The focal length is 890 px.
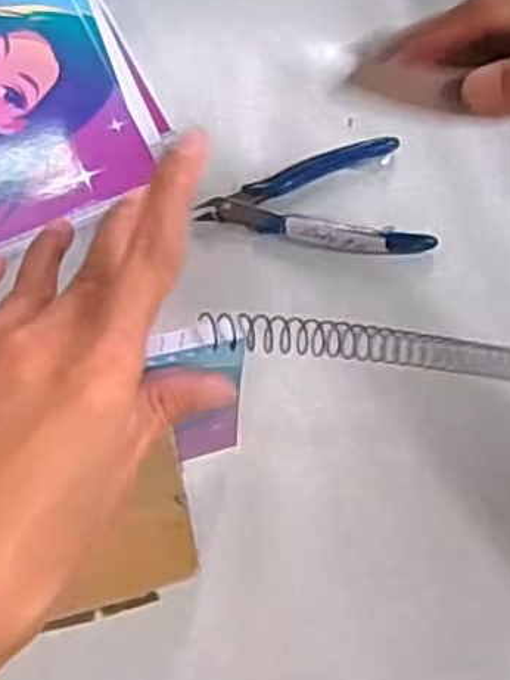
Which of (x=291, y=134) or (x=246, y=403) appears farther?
(x=291, y=134)

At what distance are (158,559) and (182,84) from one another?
0.266 metres

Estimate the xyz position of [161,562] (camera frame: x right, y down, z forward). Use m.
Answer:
(-0.041, 0.094, 0.406)

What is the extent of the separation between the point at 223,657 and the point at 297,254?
0.195 metres

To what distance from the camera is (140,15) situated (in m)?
0.525

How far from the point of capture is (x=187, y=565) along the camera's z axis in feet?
1.338

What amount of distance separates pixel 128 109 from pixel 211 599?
0.228 m

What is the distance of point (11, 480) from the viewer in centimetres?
23.2

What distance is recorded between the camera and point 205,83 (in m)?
0.515

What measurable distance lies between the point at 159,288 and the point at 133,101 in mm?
203

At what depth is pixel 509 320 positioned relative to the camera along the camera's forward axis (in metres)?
0.461

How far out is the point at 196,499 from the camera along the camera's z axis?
1.387ft

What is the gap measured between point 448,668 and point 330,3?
14.64 inches

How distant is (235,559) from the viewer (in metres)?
0.413

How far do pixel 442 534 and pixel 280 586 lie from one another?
7.7 centimetres

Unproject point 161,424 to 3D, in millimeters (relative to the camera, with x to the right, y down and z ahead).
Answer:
(-29, 25, 282)

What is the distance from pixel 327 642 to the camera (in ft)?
1.322

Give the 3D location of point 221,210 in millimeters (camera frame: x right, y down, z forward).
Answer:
(-18, -70, 472)

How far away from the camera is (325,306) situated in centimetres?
46.8
